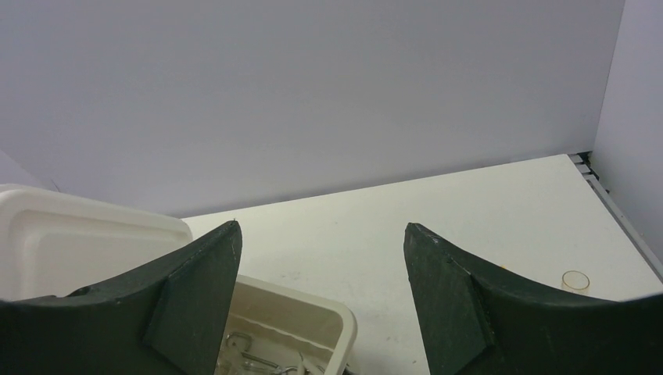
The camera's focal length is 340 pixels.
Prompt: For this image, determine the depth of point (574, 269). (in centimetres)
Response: About 46.1cm

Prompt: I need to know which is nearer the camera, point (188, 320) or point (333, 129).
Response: Point (188, 320)

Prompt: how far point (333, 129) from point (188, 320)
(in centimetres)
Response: About 57.7cm

